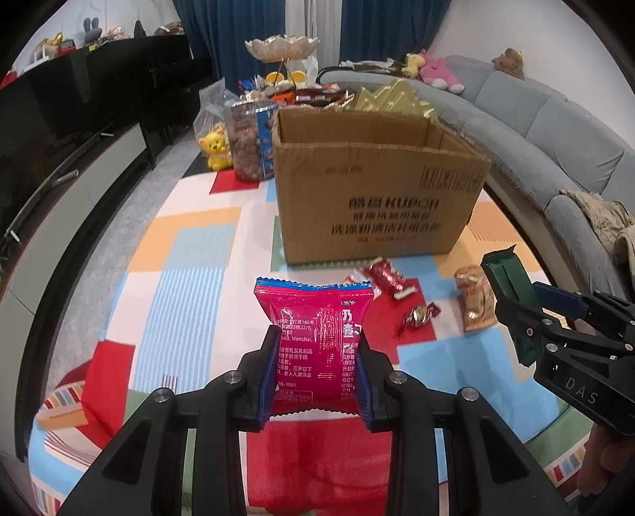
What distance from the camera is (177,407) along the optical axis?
0.208 feet

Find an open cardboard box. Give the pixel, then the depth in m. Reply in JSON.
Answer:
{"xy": [377, 198], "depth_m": 0.225}

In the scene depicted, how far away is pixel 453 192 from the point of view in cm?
22.1

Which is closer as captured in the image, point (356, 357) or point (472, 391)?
point (472, 391)

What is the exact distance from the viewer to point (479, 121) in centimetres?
90.1

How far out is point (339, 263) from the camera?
0.304 metres

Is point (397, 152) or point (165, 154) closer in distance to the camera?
point (397, 152)

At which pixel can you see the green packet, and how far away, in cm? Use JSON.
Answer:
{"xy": [508, 278], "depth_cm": 13.9}

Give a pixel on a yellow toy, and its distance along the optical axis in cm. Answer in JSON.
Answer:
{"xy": [214, 149], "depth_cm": 42.6}

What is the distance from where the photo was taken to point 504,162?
0.763 metres

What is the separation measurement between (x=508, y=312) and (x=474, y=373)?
13.1 cm

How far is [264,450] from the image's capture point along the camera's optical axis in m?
0.172

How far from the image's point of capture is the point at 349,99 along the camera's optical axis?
473mm

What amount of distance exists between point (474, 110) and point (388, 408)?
1.872 meters

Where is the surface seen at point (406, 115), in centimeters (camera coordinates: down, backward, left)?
(-22.2, -28.3, -13.1)

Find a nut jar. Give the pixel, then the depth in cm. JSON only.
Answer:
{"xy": [248, 143], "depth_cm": 36.3}

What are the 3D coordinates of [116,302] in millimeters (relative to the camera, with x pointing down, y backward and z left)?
(47, -262, 282)

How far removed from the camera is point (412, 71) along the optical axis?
1.663 metres

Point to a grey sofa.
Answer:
(555,131)

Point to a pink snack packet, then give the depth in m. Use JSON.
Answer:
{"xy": [315, 337], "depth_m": 0.095}

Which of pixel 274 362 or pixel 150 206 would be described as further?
pixel 150 206

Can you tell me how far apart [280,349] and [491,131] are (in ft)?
4.440

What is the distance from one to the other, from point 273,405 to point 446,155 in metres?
0.236
